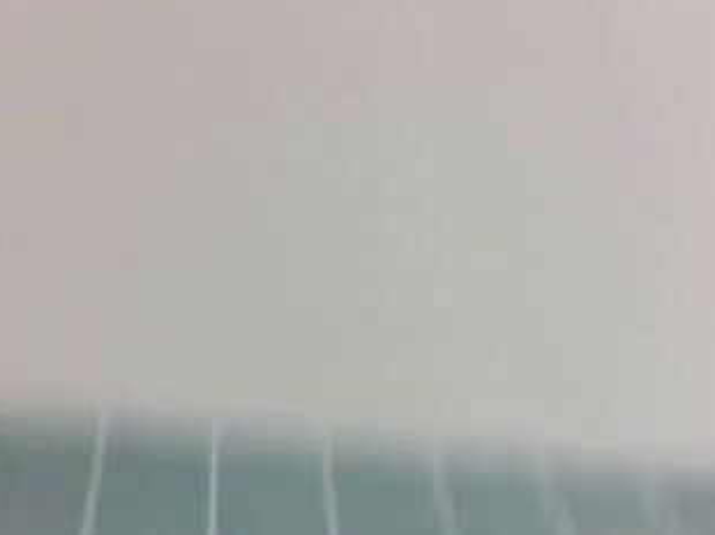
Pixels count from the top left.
<question>Tell me the distance from the viewpoint to the spot at 79,134. A rough figure will do.</question>
<answer>594 millimetres</answer>
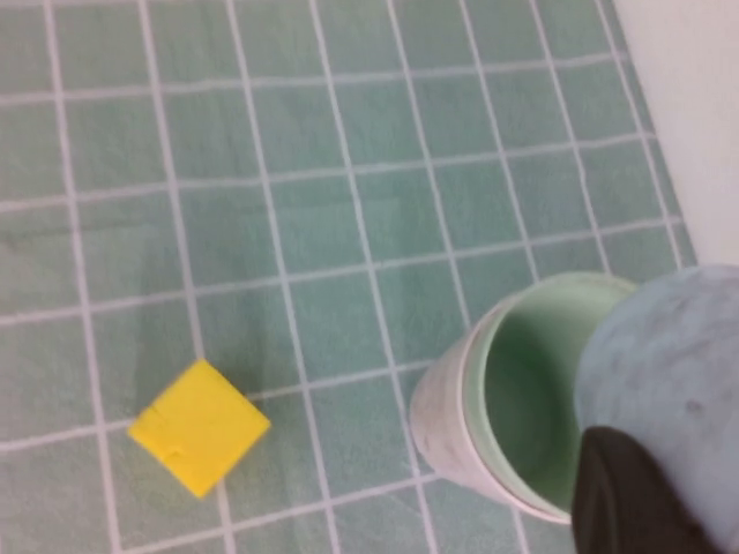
<question>Tell me the distance from the viewpoint to the spot at 588,510. A rough figure will do.</question>
<answer>107 millimetres</answer>
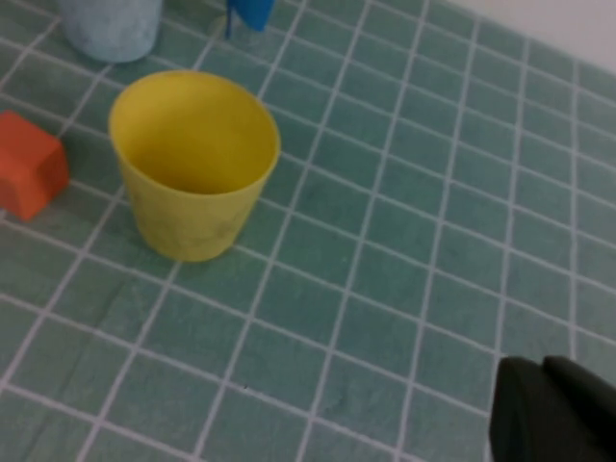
<question>Tell me the distance from the viewpoint to the spot at 208,442. A rough figure will do.</question>
<answer>293 millimetres</answer>
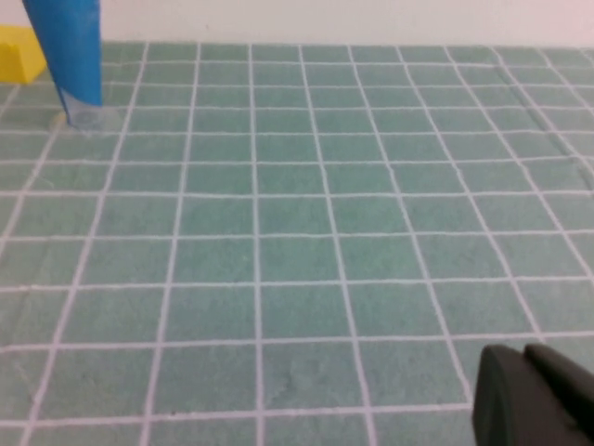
<question>Tell me the distance from the viewpoint to the spot at 310,182. A rough figure will do.</question>
<answer>400 millimetres</answer>
